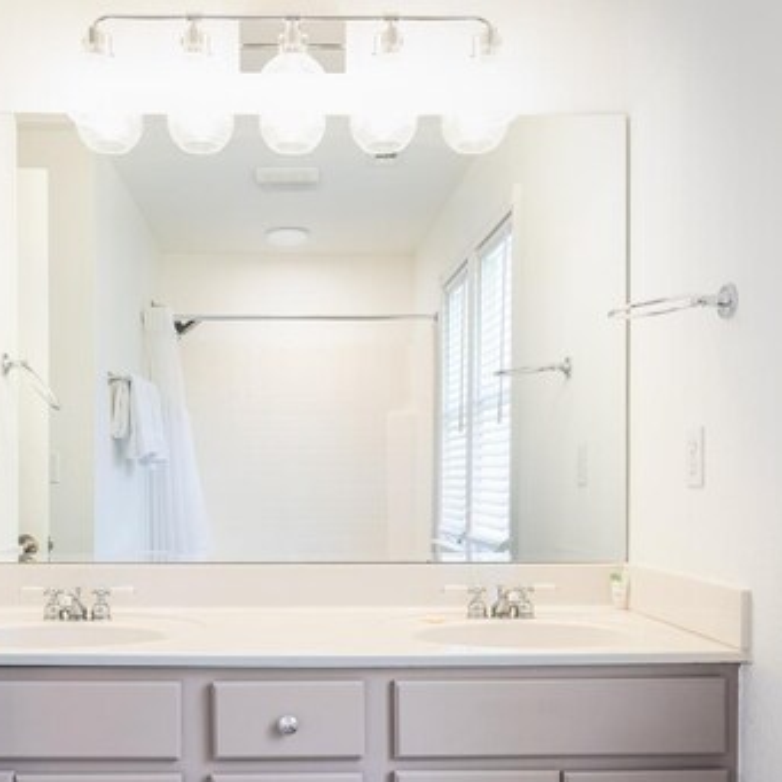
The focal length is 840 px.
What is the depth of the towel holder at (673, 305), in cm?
165.7
